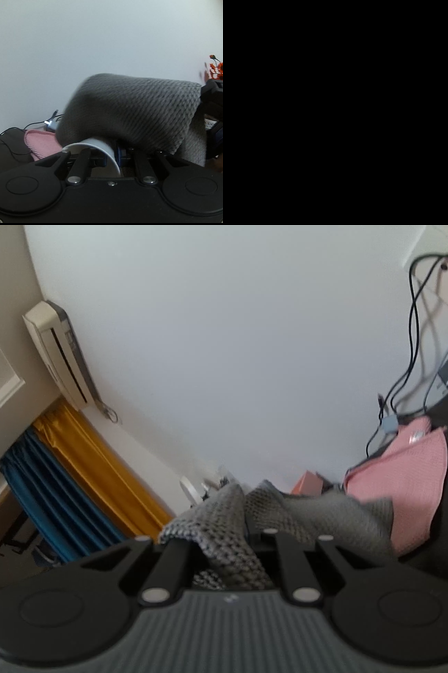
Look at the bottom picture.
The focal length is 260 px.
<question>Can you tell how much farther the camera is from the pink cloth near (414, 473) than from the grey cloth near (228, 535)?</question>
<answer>Roughly 149 millimeters.</answer>
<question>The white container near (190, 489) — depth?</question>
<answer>The white container near (190, 489) sits about 1166 millimeters away.</answer>
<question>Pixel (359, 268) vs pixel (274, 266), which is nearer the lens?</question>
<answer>Pixel (359, 268) is the nearer one.</answer>
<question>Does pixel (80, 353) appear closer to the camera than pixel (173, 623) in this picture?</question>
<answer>No</answer>
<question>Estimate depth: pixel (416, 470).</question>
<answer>Around 232 millimeters.</answer>
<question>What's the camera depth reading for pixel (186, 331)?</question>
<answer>Depth: 588 millimeters.</answer>
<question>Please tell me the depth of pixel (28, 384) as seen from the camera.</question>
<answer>Depth: 1255 millimeters.</answer>
